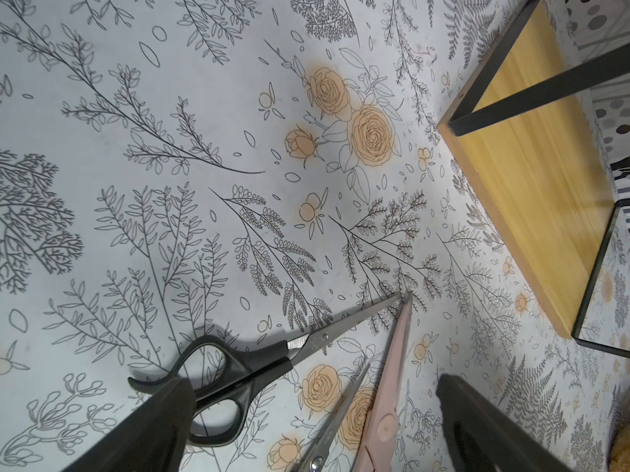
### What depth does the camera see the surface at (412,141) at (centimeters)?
The depth is 20.3cm.

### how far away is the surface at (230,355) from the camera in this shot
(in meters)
0.134m, roughly.

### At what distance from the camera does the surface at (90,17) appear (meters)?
0.113m, roughly.

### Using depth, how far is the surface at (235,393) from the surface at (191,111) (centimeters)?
Roughly 13.6cm in a straight line.

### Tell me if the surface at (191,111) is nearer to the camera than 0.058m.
no

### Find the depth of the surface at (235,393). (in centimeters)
About 13.6cm.

